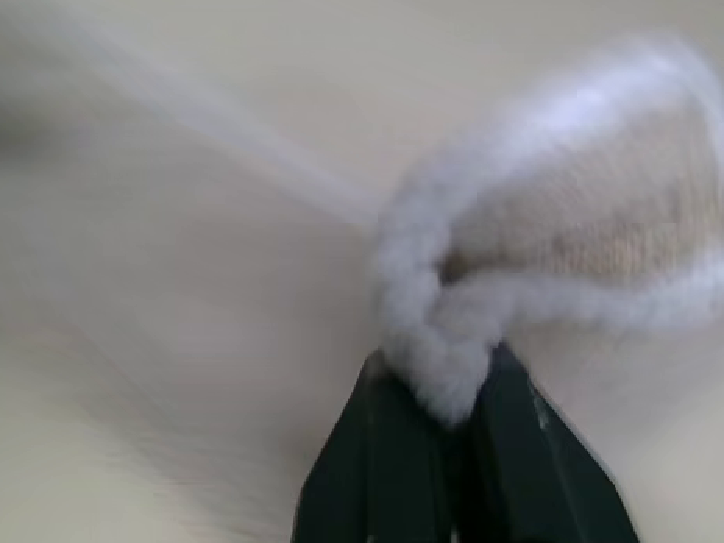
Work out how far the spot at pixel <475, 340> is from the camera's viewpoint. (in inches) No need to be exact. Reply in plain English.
In camera coordinates, the spot at pixel <475, 340> has a depth of 3 in.

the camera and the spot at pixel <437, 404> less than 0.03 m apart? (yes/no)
no

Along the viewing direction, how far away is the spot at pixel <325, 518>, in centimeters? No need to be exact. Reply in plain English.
The z-distance from the camera to the spot at pixel <325, 518> is 6 cm.

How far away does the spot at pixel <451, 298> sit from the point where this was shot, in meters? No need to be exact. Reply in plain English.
The spot at pixel <451, 298> has a depth from the camera of 0.08 m.

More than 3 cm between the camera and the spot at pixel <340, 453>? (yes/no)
yes

